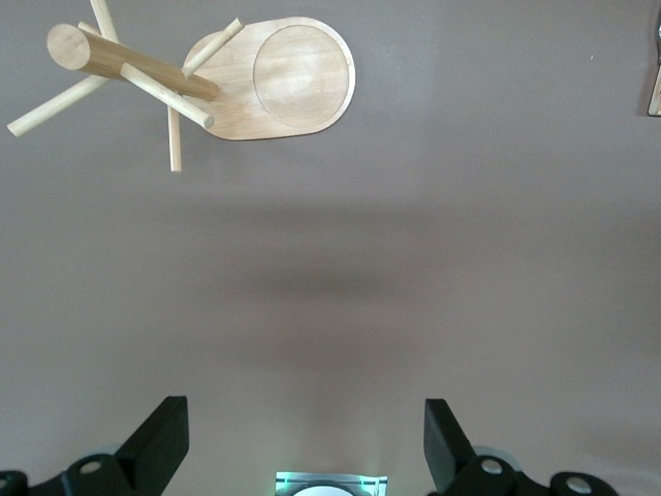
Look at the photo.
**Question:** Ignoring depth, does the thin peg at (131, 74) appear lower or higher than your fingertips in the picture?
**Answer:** Higher.

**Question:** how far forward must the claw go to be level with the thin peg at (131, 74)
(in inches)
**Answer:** 5.0 inches.

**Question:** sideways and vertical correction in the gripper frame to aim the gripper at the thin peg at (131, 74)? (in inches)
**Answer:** Left by 5.1 inches / up by 6.9 inches.

